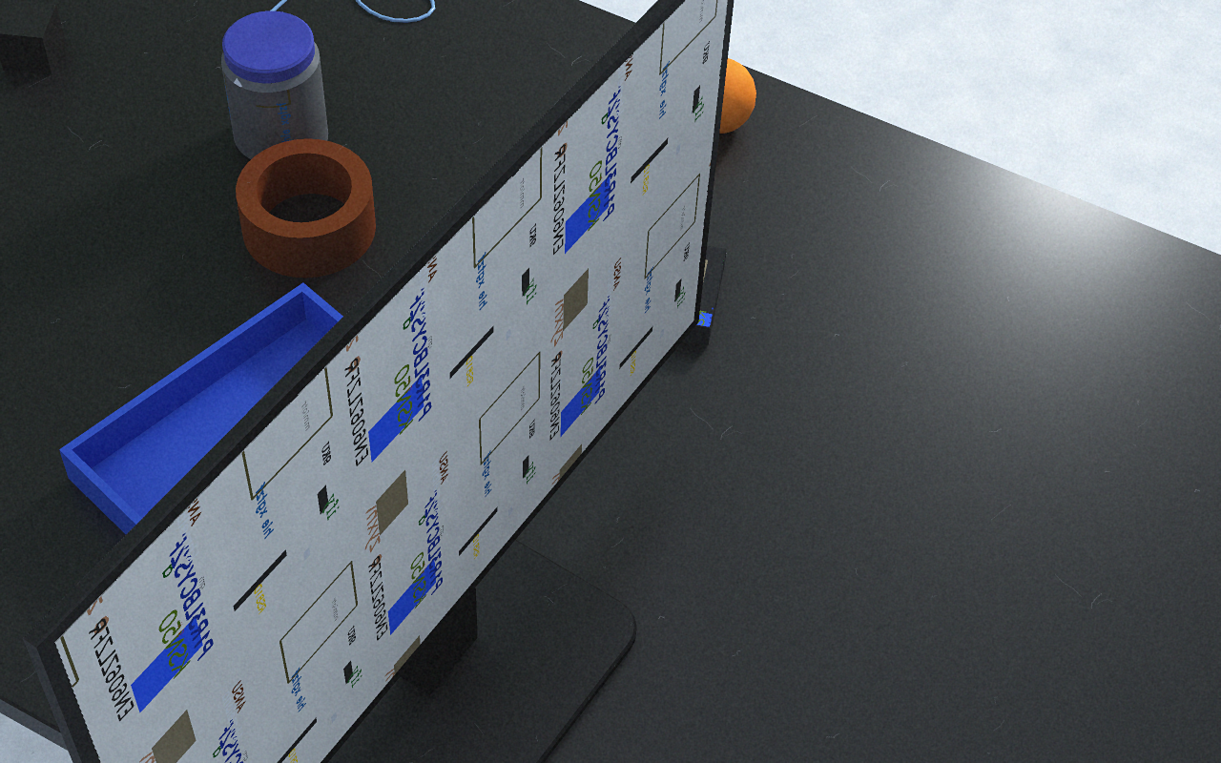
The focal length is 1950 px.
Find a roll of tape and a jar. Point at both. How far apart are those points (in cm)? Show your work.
Roll of tape: pixel (303, 176), depth ≈ 160.7 cm
Jar: pixel (273, 82), depth ≈ 155.7 cm
Offset across the image ≈ 7.2 cm
Depth offset = 160.7 - 155.7 = 5.0 cm
Total distance = √(offset across the image² + depth offset²) = √(7.2² + 5.0²) = 8.8 cm
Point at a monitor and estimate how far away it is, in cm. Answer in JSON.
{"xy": [421, 467], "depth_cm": 110.3}
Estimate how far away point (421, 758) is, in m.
1.302
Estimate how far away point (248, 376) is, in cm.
150.2
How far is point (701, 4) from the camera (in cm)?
113.6
